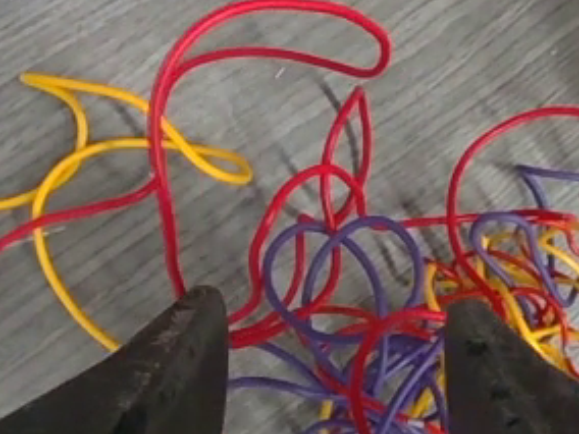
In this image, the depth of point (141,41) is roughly 7.7 in.
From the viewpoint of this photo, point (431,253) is 8.6 in away.
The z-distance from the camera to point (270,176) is 8.2 in.
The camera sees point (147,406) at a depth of 3.7 in.
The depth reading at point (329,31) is 8.2 in.
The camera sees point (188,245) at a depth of 8.0 in.
